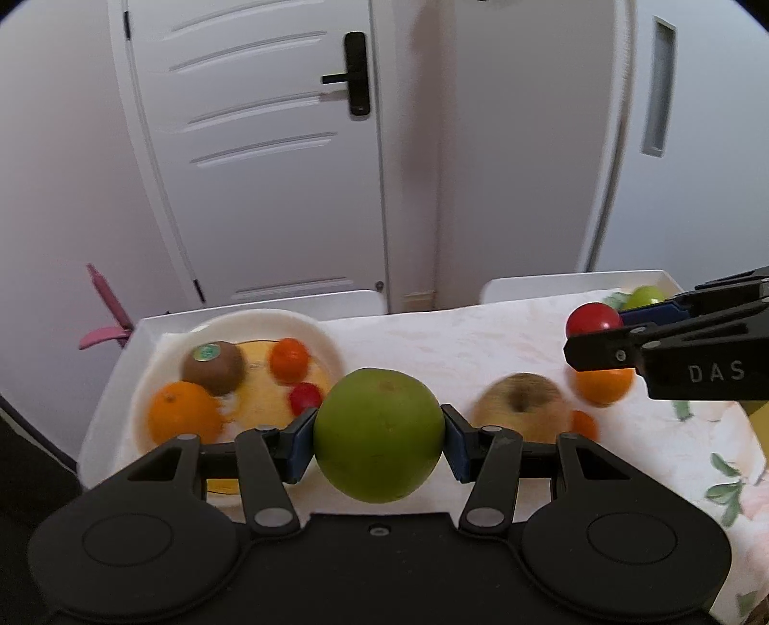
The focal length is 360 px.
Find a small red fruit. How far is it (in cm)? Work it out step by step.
Position in the image: (305, 398)
Edges: (289, 403), (321, 390)
Size in pixels = √((321 − 289)² + (403 − 390)²) = 35 px
True size ≈ 2.7 cm
Depth = focal length × true size / size in pixels = 360 × 2.7 / 35 = 27.8 cm
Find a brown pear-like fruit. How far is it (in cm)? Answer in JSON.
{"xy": [519, 406], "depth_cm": 21.5}
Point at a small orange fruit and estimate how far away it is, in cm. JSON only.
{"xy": [289, 359], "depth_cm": 28.7}
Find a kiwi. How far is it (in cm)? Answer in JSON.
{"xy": [214, 368], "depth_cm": 27.7}
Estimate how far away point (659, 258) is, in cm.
44.1
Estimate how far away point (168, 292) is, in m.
1.158
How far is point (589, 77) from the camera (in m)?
0.295
